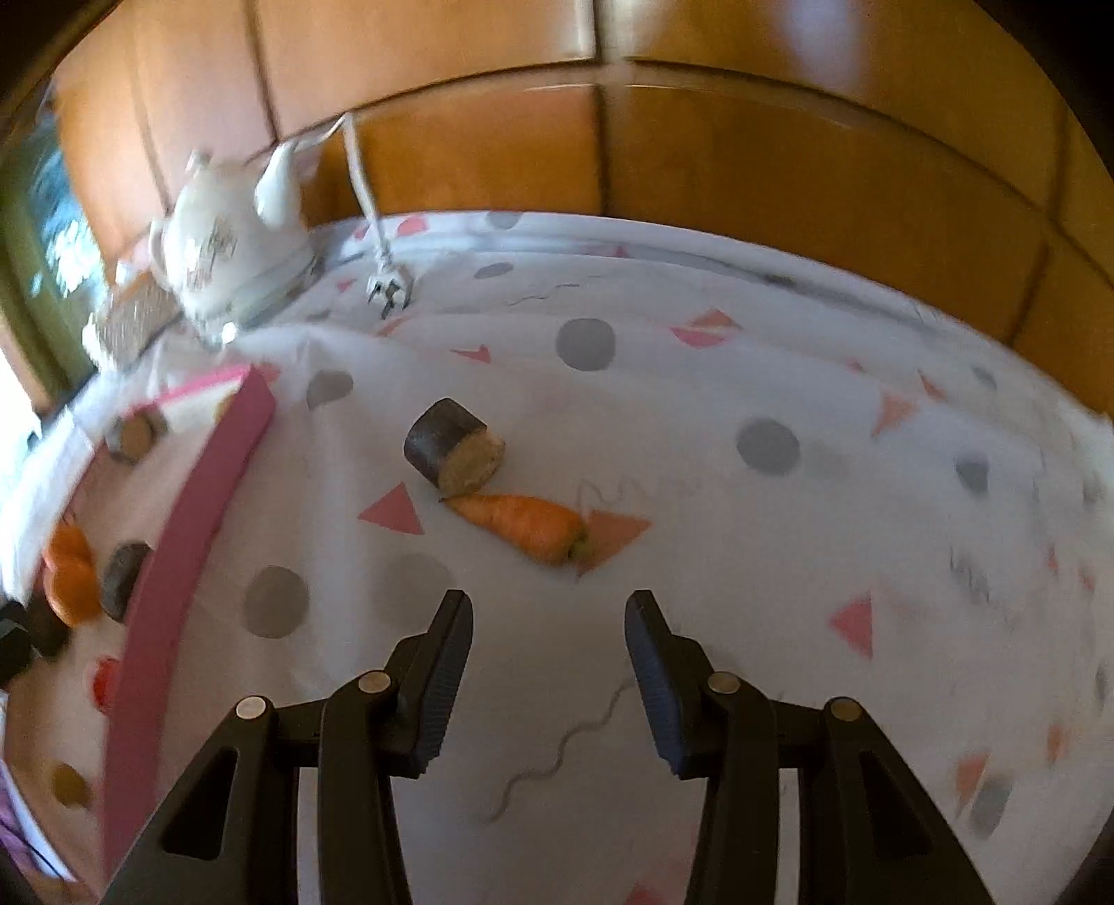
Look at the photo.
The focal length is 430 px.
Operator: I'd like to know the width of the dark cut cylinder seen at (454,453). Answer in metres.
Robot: about 0.036m
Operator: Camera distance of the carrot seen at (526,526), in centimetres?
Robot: about 13.9cm
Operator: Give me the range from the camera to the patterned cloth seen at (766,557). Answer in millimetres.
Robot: about 143mm
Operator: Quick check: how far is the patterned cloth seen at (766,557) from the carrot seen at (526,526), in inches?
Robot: about 3.5in
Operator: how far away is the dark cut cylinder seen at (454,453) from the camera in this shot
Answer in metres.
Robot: about 0.147m
